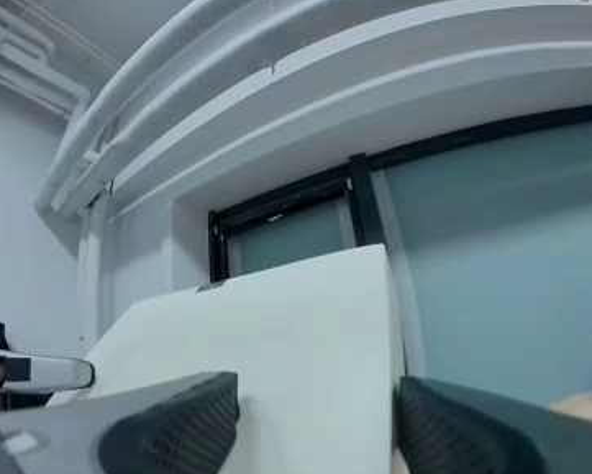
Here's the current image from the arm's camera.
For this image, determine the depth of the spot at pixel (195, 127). roughly 1119 millimetres
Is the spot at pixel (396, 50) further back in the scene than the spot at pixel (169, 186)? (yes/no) no
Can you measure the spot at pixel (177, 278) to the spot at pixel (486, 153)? roughly 1579 millimetres
